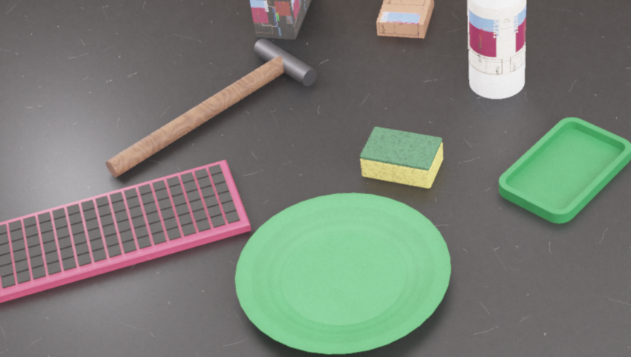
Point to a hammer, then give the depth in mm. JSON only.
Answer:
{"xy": [216, 104], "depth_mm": 1663}

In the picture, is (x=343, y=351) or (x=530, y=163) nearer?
(x=343, y=351)

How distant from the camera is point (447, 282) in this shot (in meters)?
1.384

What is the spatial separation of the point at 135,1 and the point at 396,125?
1.739 feet

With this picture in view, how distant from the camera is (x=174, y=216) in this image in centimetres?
151.6

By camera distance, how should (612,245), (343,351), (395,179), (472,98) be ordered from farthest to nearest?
(472,98) > (395,179) > (612,245) > (343,351)

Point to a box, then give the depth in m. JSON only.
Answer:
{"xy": [404, 18], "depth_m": 1.756}

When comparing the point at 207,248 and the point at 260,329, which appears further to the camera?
the point at 207,248

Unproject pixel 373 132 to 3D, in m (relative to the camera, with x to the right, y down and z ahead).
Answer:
(0.075, -0.061, 1.562)

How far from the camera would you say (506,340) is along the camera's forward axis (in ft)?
4.392

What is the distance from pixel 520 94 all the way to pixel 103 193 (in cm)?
58.0

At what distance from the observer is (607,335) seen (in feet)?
4.359

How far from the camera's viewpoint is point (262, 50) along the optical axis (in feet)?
5.718

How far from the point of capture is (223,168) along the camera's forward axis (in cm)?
157.6

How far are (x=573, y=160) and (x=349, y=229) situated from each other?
30.5 cm

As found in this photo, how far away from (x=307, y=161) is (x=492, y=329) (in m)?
0.372

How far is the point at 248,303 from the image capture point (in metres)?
1.395

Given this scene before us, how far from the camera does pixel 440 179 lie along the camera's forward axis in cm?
153.8

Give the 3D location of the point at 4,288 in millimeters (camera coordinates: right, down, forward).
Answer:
(-378, 134, 1459)
